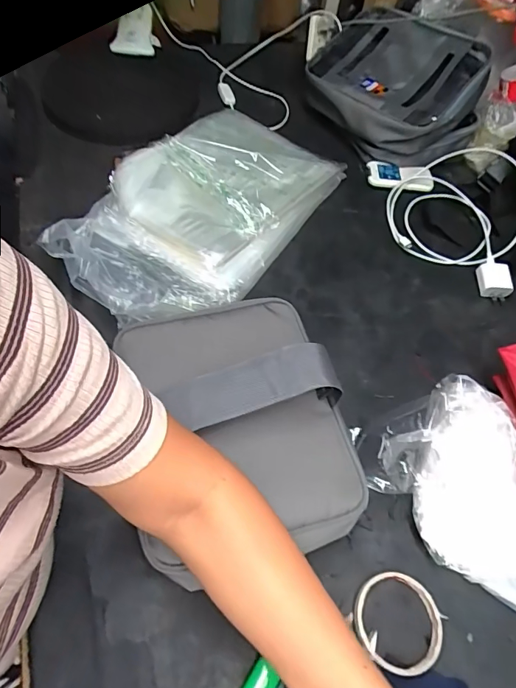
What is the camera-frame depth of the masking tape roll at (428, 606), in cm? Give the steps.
Edge pixels: (398, 572), (398, 676)
Physical size across the view ≈ 9.9 cm
Size in pixels = 676 - 572 = 104 px
Focal length ≈ 430 px
Depth = focal length × physical size / size in pixels = 430 × 9.9 / 104 = 40.9 cm
